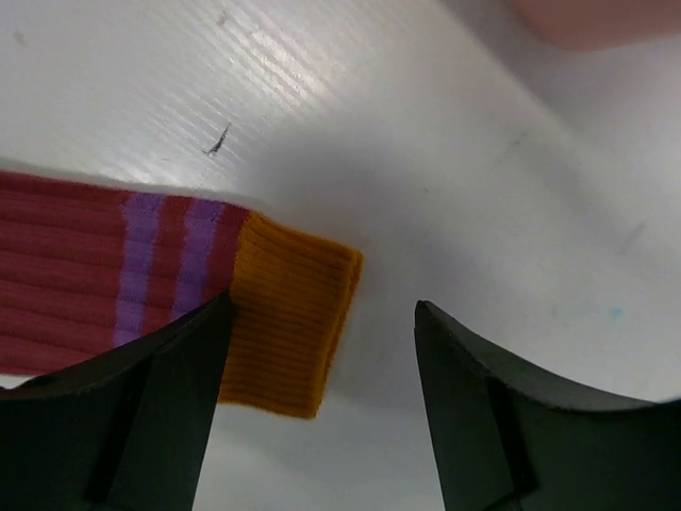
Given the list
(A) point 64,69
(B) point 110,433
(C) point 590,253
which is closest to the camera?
(B) point 110,433

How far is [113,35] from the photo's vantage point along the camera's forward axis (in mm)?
138

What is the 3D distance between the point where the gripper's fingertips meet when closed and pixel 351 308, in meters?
0.02

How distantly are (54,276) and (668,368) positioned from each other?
0.26 meters

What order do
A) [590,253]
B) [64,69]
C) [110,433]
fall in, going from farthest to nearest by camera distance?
[590,253] > [64,69] > [110,433]

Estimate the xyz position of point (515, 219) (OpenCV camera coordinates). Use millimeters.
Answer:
(70, -15, 164)

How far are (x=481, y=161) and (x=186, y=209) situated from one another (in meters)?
0.11

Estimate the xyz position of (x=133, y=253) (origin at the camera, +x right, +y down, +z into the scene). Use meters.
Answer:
(-0.072, -0.002, 0.146)

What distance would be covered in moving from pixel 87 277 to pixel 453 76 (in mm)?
149

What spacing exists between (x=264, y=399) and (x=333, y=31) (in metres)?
0.14

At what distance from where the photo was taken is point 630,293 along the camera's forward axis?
6.94 inches

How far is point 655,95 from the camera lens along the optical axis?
0.508ft

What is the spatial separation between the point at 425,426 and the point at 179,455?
0.389 ft

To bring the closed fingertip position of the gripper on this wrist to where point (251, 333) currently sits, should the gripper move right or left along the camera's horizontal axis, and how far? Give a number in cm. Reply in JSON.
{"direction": "left", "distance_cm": 2.7}

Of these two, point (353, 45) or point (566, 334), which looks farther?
point (566, 334)

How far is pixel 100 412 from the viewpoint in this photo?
69 mm

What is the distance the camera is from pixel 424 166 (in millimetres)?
156

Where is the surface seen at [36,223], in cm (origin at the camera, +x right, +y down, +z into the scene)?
(-10.3, -1.2, 14.1)

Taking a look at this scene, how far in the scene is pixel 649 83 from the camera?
0.503 ft

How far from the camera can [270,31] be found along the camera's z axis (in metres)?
0.14

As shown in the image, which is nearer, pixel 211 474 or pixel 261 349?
pixel 261 349

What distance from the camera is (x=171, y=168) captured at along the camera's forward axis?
15.1cm

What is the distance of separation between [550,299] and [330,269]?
96 mm

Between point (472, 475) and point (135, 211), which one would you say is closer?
point (472, 475)

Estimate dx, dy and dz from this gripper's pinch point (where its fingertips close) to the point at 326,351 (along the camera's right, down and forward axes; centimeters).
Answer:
(0.1, 1.8, 1.2)

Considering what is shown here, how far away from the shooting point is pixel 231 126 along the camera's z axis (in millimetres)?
148

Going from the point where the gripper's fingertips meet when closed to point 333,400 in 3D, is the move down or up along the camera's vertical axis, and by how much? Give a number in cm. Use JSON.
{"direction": "down", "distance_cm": 4.4}
